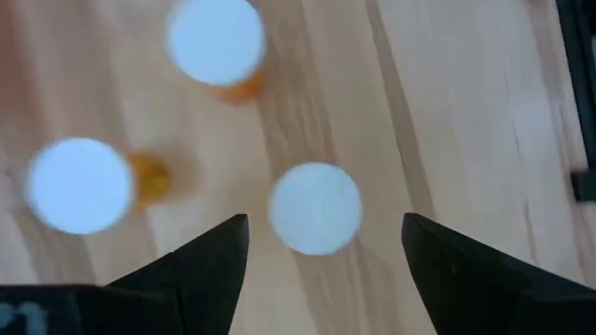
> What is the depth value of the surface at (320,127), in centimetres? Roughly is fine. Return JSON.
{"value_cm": 22}
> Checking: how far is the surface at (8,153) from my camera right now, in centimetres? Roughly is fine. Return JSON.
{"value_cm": 20}
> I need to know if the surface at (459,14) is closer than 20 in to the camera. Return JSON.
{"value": true}
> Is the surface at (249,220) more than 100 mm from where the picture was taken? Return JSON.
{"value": true}
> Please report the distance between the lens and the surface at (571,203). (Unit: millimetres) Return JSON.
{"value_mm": 234}
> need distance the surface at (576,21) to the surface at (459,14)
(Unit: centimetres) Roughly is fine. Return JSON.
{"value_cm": 9}
